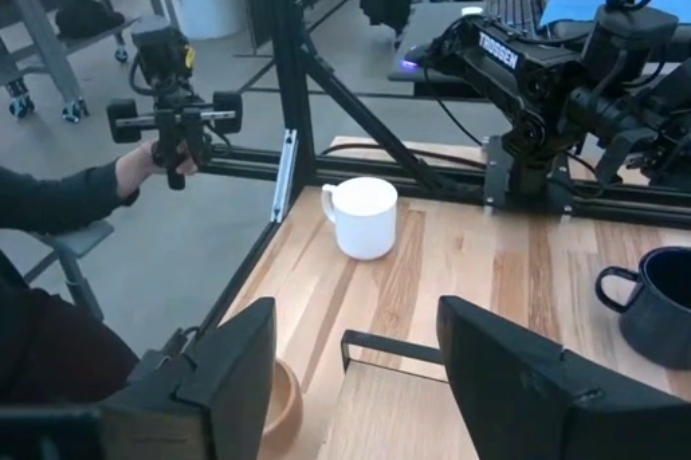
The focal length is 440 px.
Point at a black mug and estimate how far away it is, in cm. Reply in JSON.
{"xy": [682, 310], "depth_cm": 40.3}
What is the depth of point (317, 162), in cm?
78.8
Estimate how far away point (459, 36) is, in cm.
68.2
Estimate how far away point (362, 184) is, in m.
0.601
